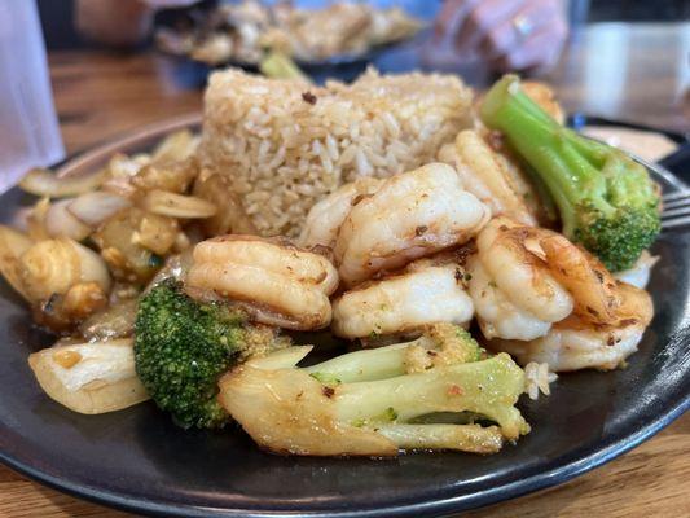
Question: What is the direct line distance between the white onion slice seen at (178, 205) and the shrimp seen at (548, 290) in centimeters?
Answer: 12.9 centimetres

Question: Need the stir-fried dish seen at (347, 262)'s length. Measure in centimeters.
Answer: 18.5 centimetres

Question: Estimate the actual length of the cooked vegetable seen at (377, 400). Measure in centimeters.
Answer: 7.8 centimetres

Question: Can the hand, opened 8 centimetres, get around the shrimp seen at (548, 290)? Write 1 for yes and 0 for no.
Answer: 1

